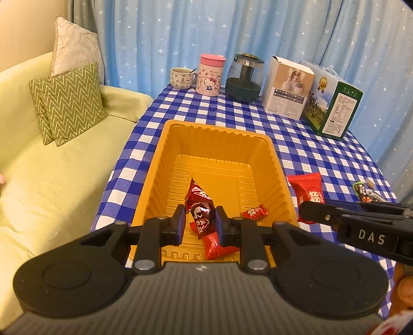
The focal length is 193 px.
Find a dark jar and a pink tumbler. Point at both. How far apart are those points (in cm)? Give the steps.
Dark jar: pixel (244, 78), depth ≈ 62.1 cm
Pink tumbler: pixel (210, 75), depth ≈ 60.8 cm
Gap in the image plane ≈ 11.9 cm
Depth gap = 62.1 − 60.8 = 1.3 cm
Total distance = √(gap in the image plane² + depth gap²) = √(11.9² + 1.3²) = 12.0 cm
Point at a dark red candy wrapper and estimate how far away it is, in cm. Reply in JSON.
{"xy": [200, 204], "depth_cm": 15.6}
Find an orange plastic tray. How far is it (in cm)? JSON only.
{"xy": [165, 165], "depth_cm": 31.7}
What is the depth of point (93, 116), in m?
0.973
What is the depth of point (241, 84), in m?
0.626
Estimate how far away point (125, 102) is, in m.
1.037
